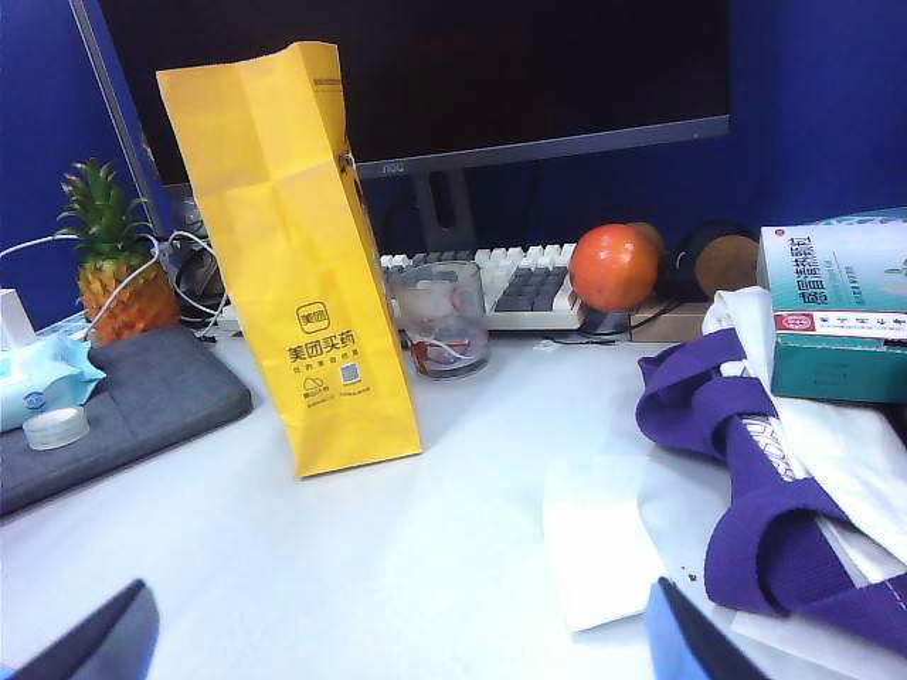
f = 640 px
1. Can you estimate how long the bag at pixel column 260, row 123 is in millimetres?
about 276 millimeters
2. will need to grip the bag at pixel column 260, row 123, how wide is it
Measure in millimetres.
about 98 millimeters
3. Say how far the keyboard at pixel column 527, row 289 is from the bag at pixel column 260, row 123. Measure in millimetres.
about 325 millimeters
